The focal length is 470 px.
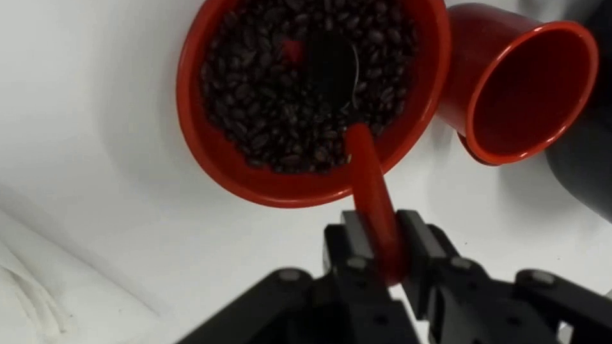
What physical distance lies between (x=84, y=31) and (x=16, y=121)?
0.222 feet

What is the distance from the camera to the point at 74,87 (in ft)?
0.891

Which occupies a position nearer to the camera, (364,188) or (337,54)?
(364,188)

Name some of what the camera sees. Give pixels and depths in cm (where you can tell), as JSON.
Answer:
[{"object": "red bowl", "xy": [282, 194], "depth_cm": 29.6}, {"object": "red cup", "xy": [487, 77]}, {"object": "spoon", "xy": [368, 158], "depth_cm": 18.4}]

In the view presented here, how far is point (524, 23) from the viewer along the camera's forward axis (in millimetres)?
274

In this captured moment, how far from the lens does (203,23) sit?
22.2cm

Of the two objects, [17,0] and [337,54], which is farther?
[337,54]

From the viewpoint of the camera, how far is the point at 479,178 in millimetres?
429

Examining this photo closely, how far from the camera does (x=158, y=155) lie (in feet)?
1.021

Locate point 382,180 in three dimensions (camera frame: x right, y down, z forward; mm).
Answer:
(28, 3, 176)

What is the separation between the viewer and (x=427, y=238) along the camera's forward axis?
0.475 feet

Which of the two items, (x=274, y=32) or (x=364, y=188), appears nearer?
(x=364, y=188)

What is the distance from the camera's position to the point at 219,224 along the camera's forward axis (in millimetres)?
356

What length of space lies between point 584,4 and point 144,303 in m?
0.412

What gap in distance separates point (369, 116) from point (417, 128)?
0.106 feet

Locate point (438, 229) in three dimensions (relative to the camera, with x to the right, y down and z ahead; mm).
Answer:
(43, 19, 154)

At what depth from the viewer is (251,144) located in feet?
0.986

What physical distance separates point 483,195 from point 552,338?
1.209 ft
